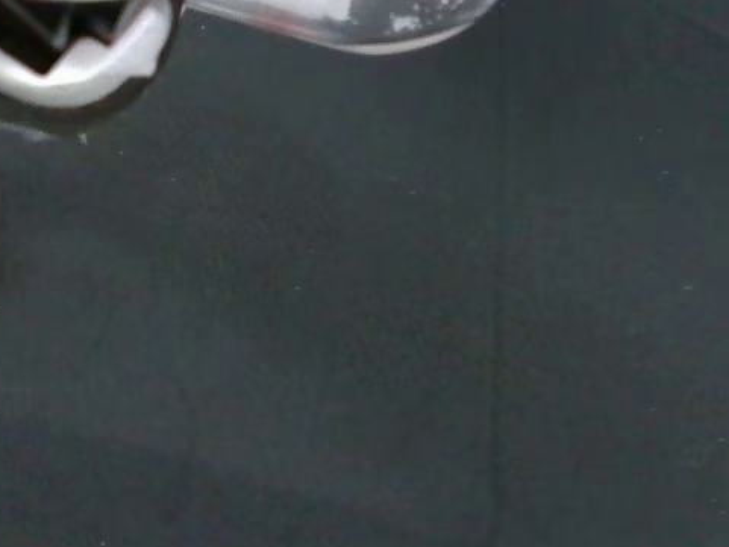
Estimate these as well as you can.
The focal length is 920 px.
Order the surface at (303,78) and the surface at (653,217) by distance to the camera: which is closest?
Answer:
surface at (303,78)
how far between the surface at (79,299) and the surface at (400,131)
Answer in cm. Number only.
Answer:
17.9
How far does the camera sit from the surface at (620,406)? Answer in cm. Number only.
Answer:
40.1
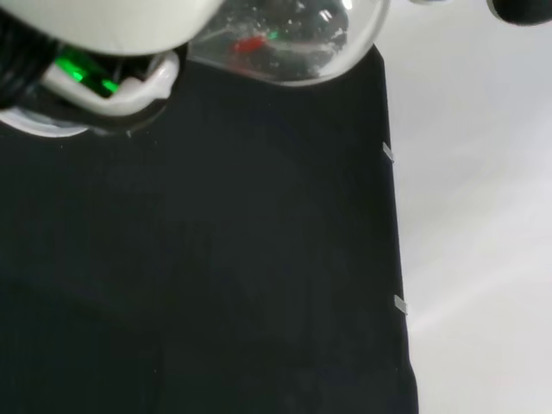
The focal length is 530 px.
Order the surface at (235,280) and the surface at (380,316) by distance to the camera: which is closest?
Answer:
surface at (235,280)
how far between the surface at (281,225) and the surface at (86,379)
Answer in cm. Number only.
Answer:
28.7
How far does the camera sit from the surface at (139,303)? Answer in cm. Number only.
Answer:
37.8
